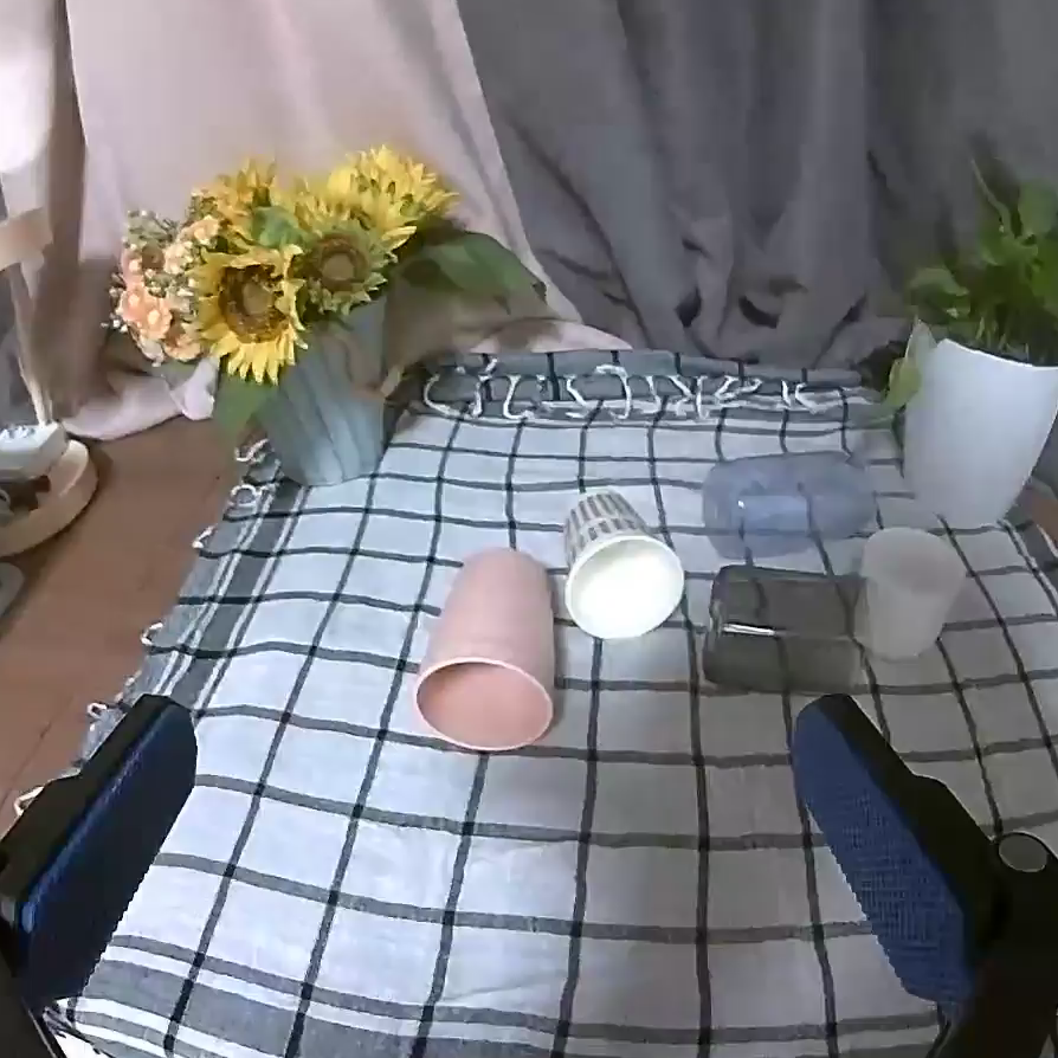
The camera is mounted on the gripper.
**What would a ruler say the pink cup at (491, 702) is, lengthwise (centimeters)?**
11.9 cm

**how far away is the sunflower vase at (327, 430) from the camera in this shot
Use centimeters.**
60.3 cm

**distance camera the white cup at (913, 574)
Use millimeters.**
390 mm

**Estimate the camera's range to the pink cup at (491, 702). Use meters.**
0.402 m

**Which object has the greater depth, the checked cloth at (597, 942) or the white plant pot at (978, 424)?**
the white plant pot

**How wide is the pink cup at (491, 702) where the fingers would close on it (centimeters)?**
6.9 cm

